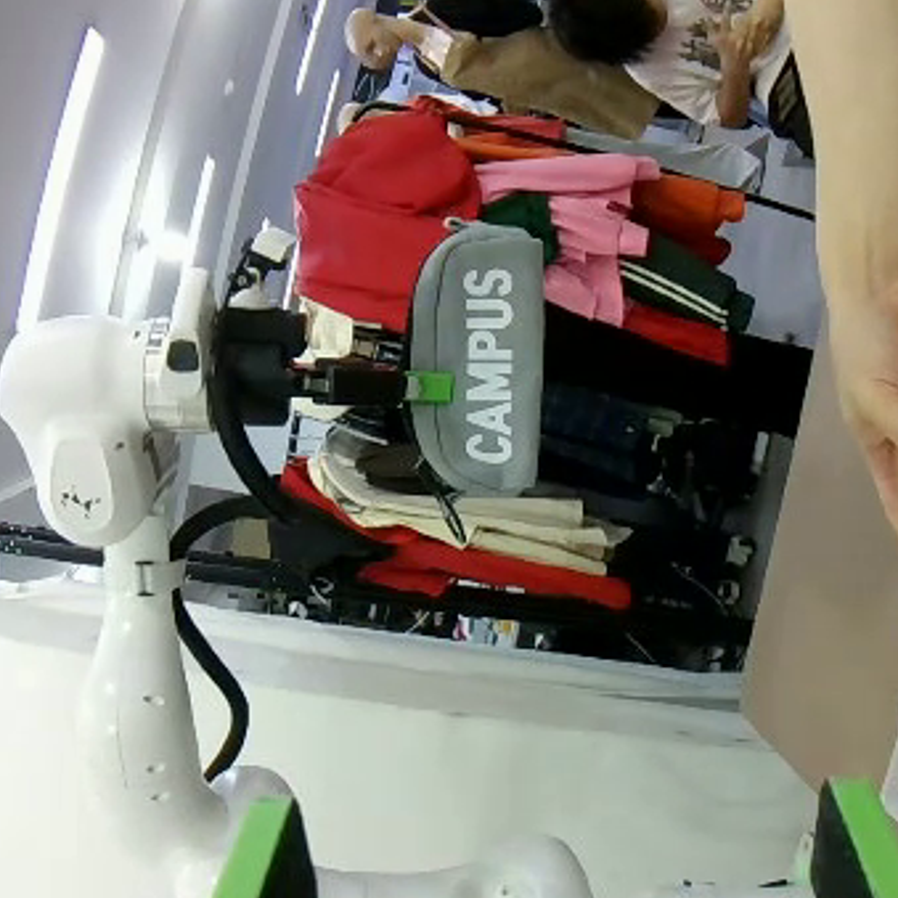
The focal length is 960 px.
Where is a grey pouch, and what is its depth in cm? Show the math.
Pixel: (478, 308)
Endpoints: (471, 494), (480, 224)
Span in pixels = √((480 - 471)² + (494 - 224)²) = 270 px
True span ≈ 20.5 cm
Depth = focal length × true span / span in pixels = 960 × 20.5 / 270 = 72.9 cm
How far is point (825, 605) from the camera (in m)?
0.925
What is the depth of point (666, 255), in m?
1.902
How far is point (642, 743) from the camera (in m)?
2.048
